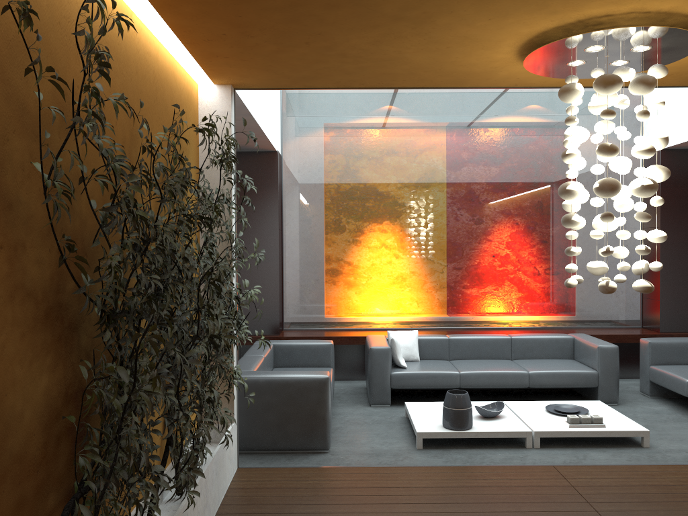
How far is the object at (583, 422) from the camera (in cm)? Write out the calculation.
Endpoints: (566, 421), (603, 421)
Actual span ≈ 32.6 cm
Span in pixels = 603 - 566 = 37 px
Focal length ≈ 600 px
Depth = focal length * actual span / span in pixels = 600 * 32.6 / 37 = 528.6 cm
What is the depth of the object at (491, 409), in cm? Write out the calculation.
Endpoints: (476, 410), (504, 405)
Actual span ≈ 26.5 cm
Span in pixels = sqrt((504 - 476)^2 + (410 - 405)^2) = 28 px
Depth = focal length * actual span / span in pixels = 600 * 26.5 / 28 = 567.9 cm
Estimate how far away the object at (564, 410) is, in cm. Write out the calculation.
Endpoints: (545, 409), (588, 411)
Actual span ≈ 41.7 cm
Span in pixels = sqrt((588 - 545)^2 + (411 - 409)^2) = 43 px
Depth = focal length * actual span / span in pixels = 600 * 41.7 / 43 = 581.9 cm
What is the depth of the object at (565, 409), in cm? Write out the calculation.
Endpoints: (554, 409), (580, 409)
Actual span ≈ 25.3 cm
Span in pixels = 580 - 554 = 26 px
Depth = focal length * actual span / span in pixels = 600 * 25.3 / 26 = 583.8 cm
